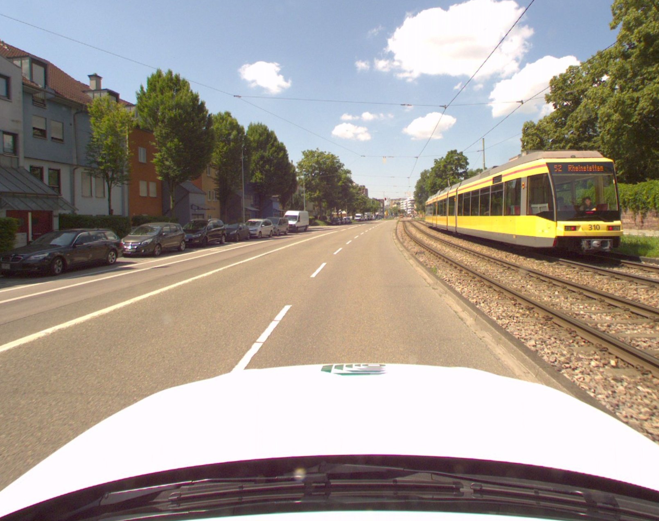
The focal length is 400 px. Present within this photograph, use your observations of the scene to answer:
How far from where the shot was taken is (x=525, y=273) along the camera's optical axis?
10.0 m

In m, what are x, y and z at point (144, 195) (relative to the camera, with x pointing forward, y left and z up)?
(32.72, 15.00, 5.34)

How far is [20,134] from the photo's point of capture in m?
20.1

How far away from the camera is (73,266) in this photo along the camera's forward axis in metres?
14.6

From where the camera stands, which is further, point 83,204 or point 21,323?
point 83,204

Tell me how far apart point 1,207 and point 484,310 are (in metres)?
20.1

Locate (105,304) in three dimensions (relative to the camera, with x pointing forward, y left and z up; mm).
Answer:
(7517, 4019, -751)

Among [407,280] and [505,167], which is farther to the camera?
[505,167]

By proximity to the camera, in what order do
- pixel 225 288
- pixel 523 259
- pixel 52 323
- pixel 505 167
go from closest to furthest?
pixel 52 323 → pixel 225 288 → pixel 523 259 → pixel 505 167

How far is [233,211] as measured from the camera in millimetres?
45812

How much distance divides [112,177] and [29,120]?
22.7 feet

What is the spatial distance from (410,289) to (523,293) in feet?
7.33

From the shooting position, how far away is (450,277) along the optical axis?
9458 mm

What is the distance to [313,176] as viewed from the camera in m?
77.3

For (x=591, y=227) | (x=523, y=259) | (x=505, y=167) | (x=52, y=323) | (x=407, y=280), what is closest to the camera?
(x=52, y=323)

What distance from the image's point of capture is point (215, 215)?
44.9 metres

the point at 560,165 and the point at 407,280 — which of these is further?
the point at 560,165

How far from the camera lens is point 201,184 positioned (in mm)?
41549

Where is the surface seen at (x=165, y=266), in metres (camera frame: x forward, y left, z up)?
(14.57, 5.80, -0.15)

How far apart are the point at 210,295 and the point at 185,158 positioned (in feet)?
78.2

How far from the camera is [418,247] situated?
1883 cm

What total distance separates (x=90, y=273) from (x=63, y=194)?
43.8ft

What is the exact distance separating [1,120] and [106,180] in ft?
27.1
